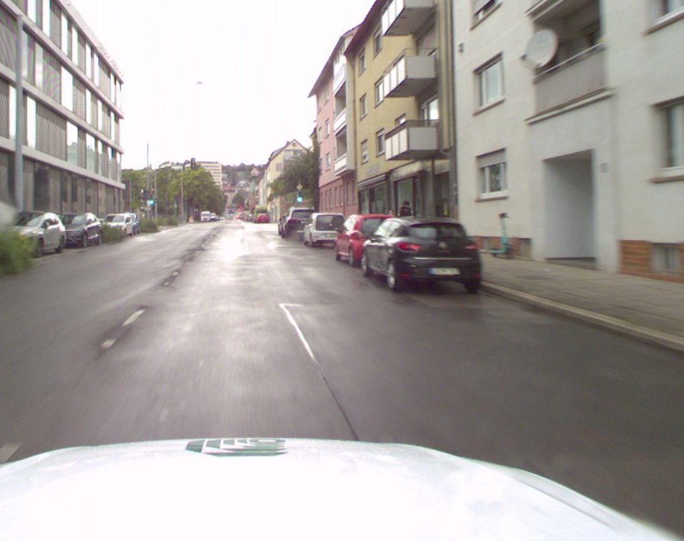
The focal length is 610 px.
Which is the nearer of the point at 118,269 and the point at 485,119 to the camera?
the point at 118,269

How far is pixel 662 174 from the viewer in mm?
12467

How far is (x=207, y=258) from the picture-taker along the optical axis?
64.6ft

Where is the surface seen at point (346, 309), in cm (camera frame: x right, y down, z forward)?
(-2, 58, 995)

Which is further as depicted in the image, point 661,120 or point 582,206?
point 582,206

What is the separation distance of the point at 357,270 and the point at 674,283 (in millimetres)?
7114

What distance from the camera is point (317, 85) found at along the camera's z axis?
51431 millimetres

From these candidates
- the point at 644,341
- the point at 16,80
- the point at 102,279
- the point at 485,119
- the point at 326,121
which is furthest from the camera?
the point at 326,121

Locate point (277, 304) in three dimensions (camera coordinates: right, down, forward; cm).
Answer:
(-112, 54, 1008)

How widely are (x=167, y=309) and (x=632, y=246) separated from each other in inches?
362

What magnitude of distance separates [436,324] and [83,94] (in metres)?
42.8

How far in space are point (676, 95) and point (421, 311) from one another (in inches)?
240

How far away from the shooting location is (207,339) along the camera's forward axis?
7264mm

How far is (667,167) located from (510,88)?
6266 millimetres

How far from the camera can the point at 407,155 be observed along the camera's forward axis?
24.9m

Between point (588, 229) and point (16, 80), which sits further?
point (16, 80)

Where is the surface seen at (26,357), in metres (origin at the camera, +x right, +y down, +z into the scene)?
(-3.38, 0.94, 6.13)

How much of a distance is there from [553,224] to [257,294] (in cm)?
849

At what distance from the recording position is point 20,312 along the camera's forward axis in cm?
881

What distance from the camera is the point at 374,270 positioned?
14.4 meters

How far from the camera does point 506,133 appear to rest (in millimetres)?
18279

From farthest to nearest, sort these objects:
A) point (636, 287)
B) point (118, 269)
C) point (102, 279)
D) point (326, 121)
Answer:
point (326, 121), point (118, 269), point (102, 279), point (636, 287)

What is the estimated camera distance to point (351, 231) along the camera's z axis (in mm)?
17751
